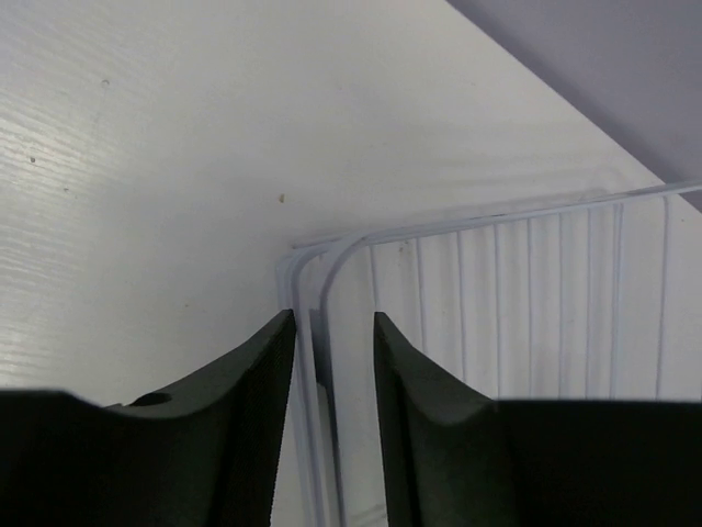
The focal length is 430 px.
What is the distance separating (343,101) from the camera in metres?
0.22

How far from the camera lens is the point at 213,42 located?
19.2 centimetres

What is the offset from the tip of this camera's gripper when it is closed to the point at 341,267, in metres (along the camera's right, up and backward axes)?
(0.002, 0.017, -0.088)

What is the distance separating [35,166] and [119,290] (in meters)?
0.06

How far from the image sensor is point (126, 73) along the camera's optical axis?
0.588 ft

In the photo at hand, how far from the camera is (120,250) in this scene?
18.8 cm

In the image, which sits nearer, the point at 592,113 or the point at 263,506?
the point at 263,506

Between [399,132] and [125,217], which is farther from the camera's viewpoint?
[399,132]

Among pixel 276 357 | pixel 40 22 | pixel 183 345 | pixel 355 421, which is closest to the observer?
pixel 276 357

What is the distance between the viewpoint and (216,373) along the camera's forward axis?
0.09 metres

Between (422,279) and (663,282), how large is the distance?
0.26 m

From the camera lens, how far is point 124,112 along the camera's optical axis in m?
0.18

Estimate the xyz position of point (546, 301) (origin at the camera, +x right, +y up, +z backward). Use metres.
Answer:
(0.146, -0.026, -0.315)

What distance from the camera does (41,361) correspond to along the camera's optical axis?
18.1cm

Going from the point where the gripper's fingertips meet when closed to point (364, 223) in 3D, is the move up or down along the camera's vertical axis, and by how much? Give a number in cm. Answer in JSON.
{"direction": "up", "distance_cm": 4.2}

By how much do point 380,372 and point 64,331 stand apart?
14.4 centimetres

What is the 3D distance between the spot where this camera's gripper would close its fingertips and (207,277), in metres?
0.09

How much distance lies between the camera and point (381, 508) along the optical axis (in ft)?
0.90

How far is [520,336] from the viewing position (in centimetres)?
30.9

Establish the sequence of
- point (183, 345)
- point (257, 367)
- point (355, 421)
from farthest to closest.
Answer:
point (355, 421) → point (183, 345) → point (257, 367)

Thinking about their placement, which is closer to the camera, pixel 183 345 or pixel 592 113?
pixel 183 345

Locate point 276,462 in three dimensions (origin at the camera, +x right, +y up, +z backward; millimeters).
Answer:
(-21, -57, -123)

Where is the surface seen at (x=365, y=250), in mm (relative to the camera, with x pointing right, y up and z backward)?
(9, 9, -243)

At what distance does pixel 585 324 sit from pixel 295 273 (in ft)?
0.81

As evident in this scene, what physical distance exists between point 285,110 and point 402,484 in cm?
18.2

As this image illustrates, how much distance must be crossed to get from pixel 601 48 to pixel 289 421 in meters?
0.29

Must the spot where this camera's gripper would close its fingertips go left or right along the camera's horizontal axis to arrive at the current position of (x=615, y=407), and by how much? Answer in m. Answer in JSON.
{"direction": "right", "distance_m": 0.027}
